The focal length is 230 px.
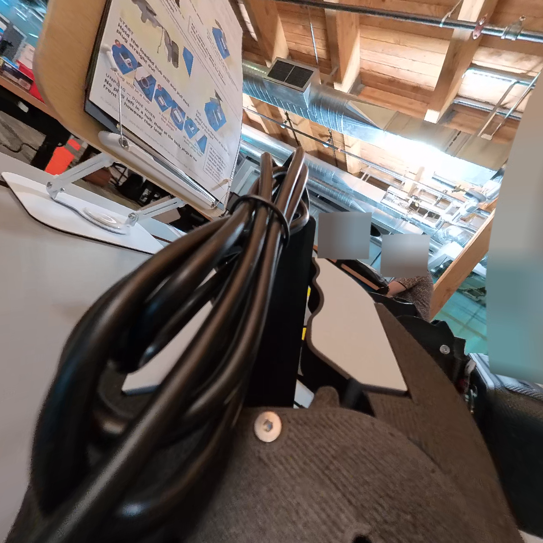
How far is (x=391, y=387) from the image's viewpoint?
6.2 centimetres

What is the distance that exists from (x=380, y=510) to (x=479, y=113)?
3921 millimetres

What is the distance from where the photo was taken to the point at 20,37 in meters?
1.325

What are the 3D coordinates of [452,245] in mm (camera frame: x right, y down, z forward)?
(3061, -441, 3843)

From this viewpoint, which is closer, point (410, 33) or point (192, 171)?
point (192, 171)

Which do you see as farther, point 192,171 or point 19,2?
point 19,2

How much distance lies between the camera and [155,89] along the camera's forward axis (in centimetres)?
30.8

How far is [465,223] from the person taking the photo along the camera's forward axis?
3537mm

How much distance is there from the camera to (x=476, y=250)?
2.493 meters

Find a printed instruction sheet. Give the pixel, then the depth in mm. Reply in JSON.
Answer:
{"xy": [164, 88], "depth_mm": 320}

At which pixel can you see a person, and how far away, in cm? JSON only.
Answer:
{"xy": [411, 291], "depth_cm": 174.8}

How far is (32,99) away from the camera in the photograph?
1.059 meters

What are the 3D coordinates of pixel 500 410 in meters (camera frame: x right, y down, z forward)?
(0.077, 0.047, 0.076)

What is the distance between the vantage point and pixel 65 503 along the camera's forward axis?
0.036 m

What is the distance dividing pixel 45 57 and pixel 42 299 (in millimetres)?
228

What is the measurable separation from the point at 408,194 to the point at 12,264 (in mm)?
5133

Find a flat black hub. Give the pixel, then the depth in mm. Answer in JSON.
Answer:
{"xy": [276, 308], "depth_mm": 116}

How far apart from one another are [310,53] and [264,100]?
88.1cm

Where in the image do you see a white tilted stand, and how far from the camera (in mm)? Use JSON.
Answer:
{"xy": [73, 211], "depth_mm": 363}

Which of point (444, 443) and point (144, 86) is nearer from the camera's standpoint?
point (444, 443)

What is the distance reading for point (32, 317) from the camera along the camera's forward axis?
0.547 ft
